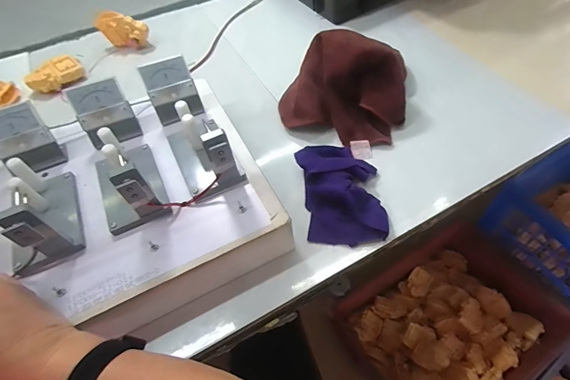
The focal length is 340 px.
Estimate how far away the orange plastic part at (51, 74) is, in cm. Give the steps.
Opposite edges: (30, 88), (78, 61)
Real span: about 10.3 cm
Span in the image = sqrt((78 - 30)^2 + (88 - 61)^2) = 55 px
Depth = focal length * real span / span in the image = 340 * 10.3 / 55 = 63.7 cm
